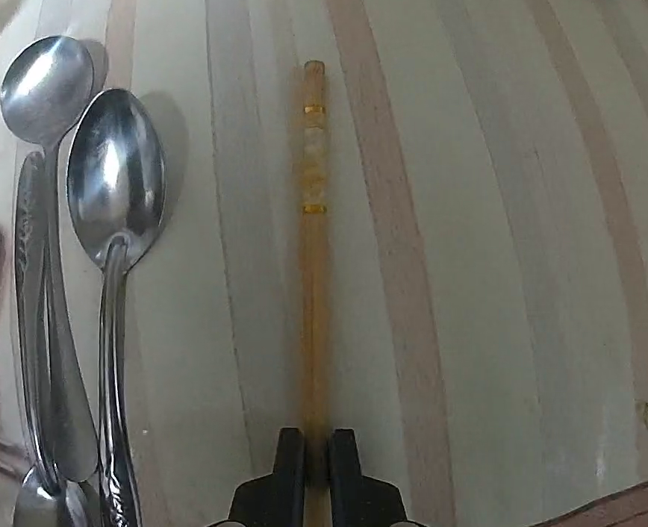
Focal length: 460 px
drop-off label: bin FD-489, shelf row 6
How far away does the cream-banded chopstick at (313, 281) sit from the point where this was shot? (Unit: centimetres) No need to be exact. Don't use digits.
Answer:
Thirteen centimetres
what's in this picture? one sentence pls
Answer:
Black gripper jaws around a slim yellowish stick on a striped cloth, with metal spoons off to the left.
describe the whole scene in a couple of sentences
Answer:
The surface is covered with a pale cloth with pinkish and grey stripes, and a group of shiny metal spoons lies along the left side. A thin yellowish stick with gold bands near its far end points up the middle, with its near end between two black gripper jaws.
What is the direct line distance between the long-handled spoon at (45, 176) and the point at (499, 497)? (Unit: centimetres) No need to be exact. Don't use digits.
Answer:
Eighteen centimetres
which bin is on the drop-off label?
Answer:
FD-489
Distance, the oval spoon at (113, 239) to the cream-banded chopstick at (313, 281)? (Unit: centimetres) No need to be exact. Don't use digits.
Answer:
Six centimetres
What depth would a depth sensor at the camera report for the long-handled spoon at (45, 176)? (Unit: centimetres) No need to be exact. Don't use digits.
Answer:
Fourteen centimetres
